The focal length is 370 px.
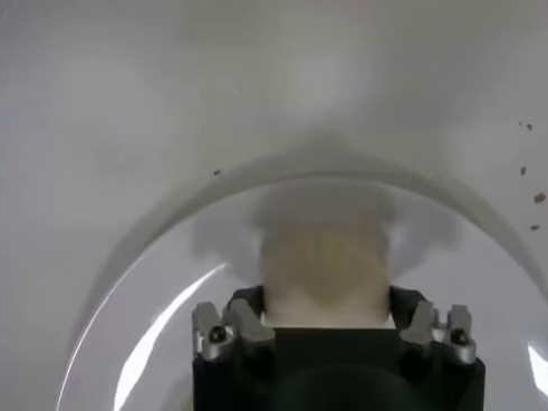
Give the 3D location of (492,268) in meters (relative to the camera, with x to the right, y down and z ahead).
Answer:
(0.139, 0.040, 0.220)

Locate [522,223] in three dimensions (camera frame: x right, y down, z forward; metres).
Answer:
(0.172, 0.013, 0.236)

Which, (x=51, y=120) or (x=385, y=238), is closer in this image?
(x=385, y=238)

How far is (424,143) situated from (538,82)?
9.3 centimetres

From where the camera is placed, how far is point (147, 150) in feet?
0.820

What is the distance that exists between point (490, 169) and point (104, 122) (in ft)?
0.861

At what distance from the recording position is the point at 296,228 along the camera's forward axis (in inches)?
8.92

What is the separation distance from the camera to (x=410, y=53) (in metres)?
0.242

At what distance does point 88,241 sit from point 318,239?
150 millimetres

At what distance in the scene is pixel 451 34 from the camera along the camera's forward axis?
0.240 meters

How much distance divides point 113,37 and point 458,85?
0.772ft

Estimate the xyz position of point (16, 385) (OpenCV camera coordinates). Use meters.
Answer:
(-0.164, 0.116, 0.249)

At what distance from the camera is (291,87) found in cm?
24.6

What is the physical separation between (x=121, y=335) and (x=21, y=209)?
108mm

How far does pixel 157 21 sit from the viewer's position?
0.828 ft

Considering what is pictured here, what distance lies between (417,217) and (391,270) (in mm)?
39

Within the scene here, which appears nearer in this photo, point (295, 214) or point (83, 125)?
point (295, 214)

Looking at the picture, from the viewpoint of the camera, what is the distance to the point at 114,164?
0.251 m

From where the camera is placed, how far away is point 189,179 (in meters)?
0.248

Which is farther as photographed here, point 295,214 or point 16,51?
point 16,51

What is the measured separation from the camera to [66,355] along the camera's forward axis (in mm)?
249
